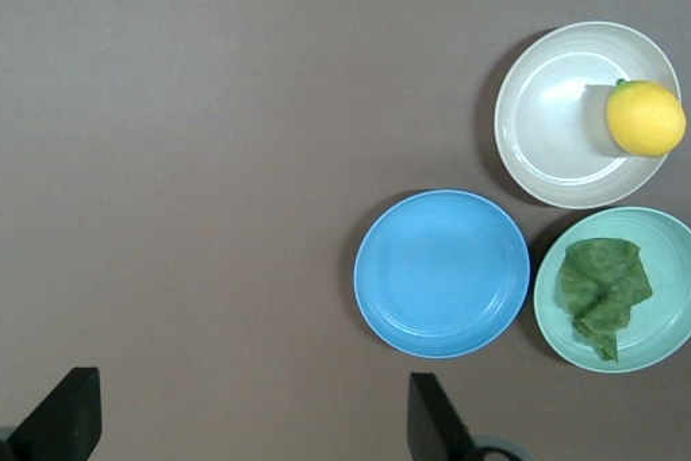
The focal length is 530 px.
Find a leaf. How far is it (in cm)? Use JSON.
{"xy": [603, 279], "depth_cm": 58.7}
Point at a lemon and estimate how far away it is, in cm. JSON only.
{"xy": [645, 116], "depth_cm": 50.9}
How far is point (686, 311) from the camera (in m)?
0.593
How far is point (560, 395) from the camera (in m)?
0.636
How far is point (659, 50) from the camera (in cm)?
53.8
